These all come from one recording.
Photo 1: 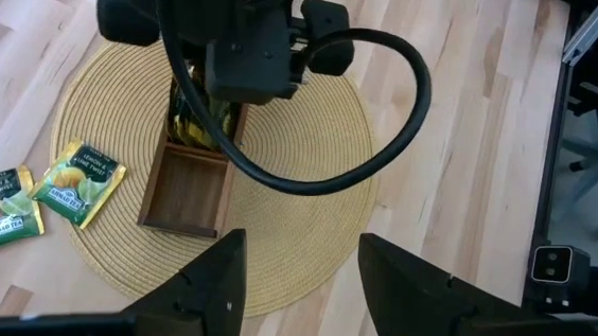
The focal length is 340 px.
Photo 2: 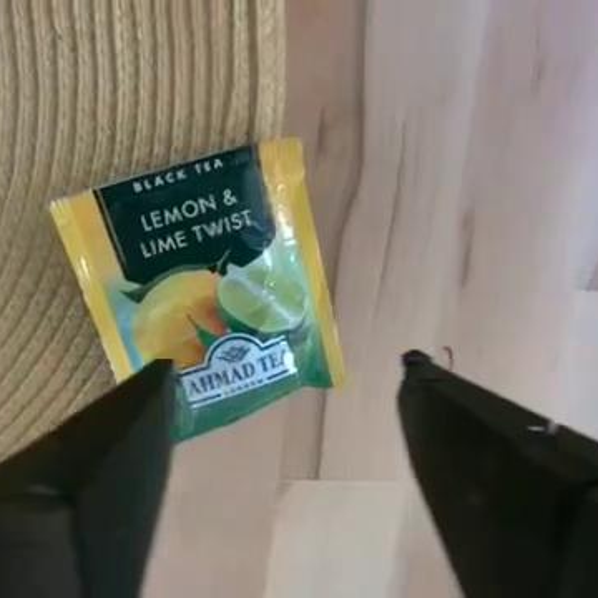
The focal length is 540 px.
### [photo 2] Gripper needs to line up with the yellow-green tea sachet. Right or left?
left

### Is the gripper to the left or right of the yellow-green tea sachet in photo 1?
right

